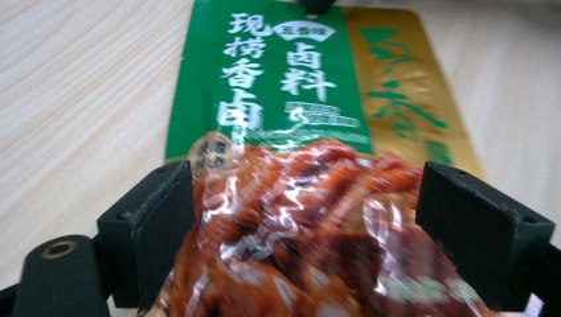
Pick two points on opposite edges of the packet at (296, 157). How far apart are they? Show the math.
Actual size ≈ 15.8 cm
Edge pixels: (167, 157), (474, 157)
Size in pixels = 474 - 167 = 307 px
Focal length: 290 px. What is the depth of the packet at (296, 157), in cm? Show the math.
Distance from the camera = focal length · actual size / size in pixels = 290 · 15.8 / 307 = 14.9 cm
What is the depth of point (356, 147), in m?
0.14
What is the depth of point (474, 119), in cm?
16.3
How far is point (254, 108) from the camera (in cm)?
14.6
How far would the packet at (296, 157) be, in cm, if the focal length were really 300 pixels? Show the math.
Distance from the camera = focal length · actual size / size in pixels = 300 · 15.8 / 307 = 15.4 cm
